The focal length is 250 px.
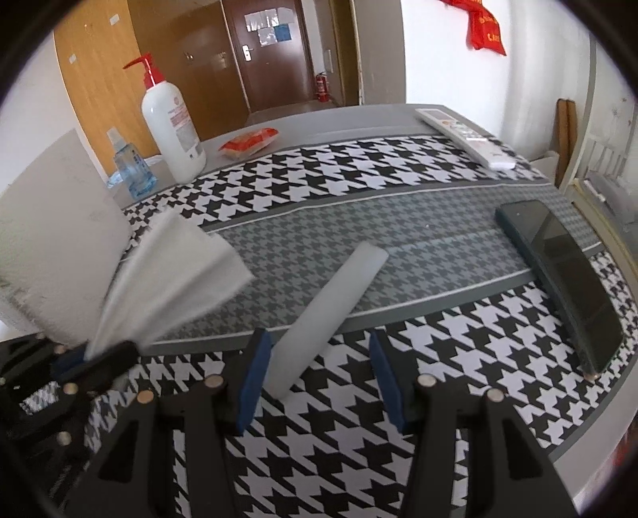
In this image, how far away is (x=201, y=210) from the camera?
0.230 metres

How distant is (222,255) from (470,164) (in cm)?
27.1

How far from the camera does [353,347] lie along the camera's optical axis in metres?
0.127

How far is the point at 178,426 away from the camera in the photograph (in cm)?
6.0

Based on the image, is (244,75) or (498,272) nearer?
(498,272)

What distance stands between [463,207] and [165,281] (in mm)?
225

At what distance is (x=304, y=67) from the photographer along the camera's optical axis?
2550 mm

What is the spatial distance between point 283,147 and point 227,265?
23.1 cm

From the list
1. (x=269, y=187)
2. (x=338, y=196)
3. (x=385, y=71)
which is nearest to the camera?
(x=338, y=196)

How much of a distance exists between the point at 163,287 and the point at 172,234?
2.7cm

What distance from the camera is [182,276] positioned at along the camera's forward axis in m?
0.109

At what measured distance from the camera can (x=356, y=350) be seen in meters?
0.126

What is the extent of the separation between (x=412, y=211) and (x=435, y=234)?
0.030 meters

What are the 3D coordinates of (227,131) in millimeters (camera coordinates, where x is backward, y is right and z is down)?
(-1970, -896, -1355)

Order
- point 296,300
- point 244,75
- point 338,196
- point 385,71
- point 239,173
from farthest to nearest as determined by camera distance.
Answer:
point 244,75
point 385,71
point 239,173
point 338,196
point 296,300

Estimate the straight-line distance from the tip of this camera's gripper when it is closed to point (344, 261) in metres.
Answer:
0.057

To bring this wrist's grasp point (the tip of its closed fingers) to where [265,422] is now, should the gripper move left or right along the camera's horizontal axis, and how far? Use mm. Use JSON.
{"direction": "left", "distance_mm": 29}

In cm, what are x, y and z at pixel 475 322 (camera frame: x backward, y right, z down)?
(-12.2, 9.3, 3.0)

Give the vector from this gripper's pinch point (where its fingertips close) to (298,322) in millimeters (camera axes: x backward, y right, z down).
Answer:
(-6, -13, -8)

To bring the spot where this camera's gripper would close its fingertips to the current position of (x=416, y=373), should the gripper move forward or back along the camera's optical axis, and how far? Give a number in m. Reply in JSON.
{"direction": "back", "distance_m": 0.047}

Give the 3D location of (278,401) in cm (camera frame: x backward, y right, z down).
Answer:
(-11.4, -2.1, 6.8)

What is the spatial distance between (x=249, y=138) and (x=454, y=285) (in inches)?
11.24

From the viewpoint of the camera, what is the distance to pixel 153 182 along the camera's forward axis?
12.14 inches

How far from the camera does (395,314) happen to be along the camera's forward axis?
135mm

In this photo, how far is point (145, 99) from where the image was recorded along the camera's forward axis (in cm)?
18.0

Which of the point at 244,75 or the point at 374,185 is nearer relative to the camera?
the point at 374,185

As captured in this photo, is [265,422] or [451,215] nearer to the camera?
[265,422]
